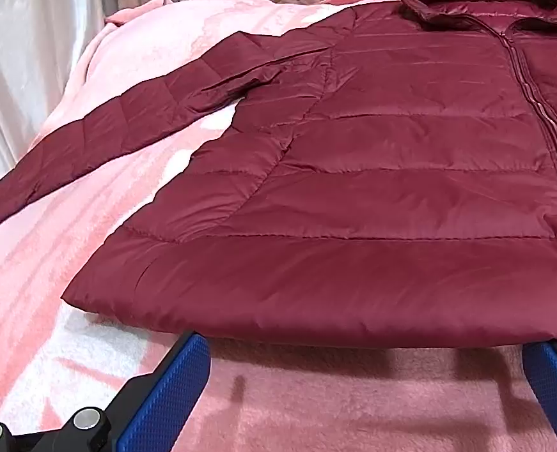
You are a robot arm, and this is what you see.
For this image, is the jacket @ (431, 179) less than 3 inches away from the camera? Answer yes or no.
no
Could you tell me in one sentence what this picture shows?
A maroon quilted jacket lies spread out on a soft pink and white blanket, with the blue-padded fingers of an open gripper near its bottom hem.
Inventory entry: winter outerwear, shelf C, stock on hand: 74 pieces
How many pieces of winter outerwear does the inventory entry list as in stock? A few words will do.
74 pieces
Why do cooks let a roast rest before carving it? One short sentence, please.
Resting helps the meat hold on to its juices when it's sliced.
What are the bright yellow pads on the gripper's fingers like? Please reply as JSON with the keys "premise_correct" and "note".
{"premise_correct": false, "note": "The pads on the gripper's fingers are blue, not yellow, and have a textured surface."}
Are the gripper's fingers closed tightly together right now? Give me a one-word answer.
No
